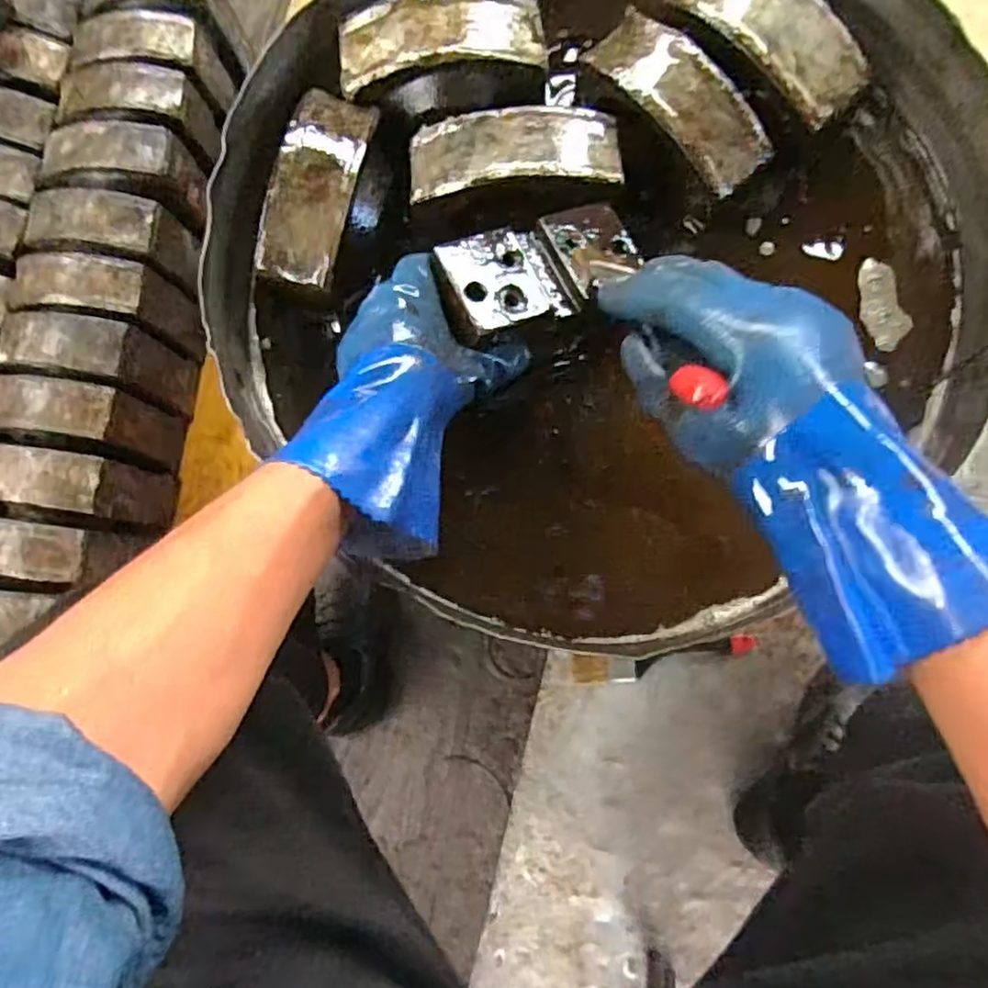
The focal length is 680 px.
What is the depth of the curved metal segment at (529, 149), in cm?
50.7
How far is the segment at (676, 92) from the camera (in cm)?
50.5
